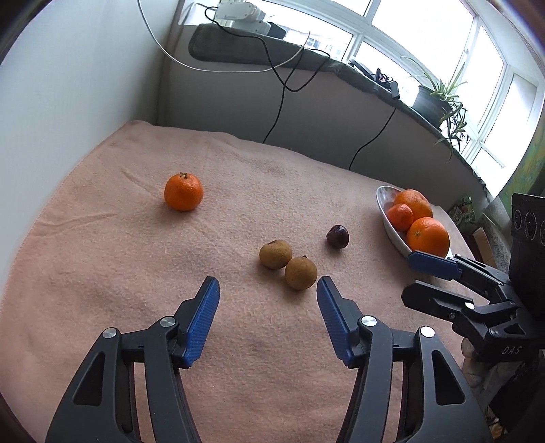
<question>Does the dark cherry stretch wider than 0.014m? (yes/no)</question>
<answer>yes</answer>
<question>how far is the mandarin at (184, 192) from the dark cherry at (338, 236) in real life
[m]</question>
<answer>0.153</answer>
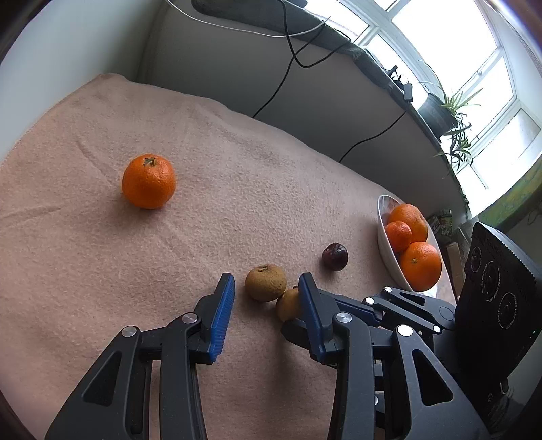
<question>how far is the dark cherry at (335, 257) from the loose mandarin at (148, 180) in real life
[m]</question>
<answer>0.152</answer>
